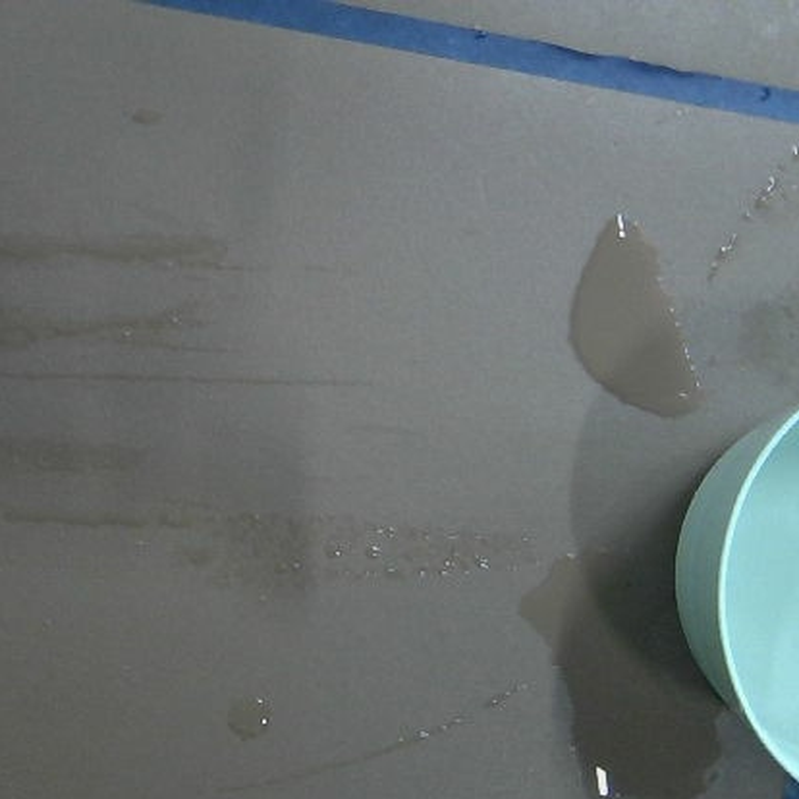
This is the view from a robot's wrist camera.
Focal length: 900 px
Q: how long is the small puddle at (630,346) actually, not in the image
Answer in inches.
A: 2.0
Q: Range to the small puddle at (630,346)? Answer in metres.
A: 0.266
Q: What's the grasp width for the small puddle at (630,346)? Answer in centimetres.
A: 3.2
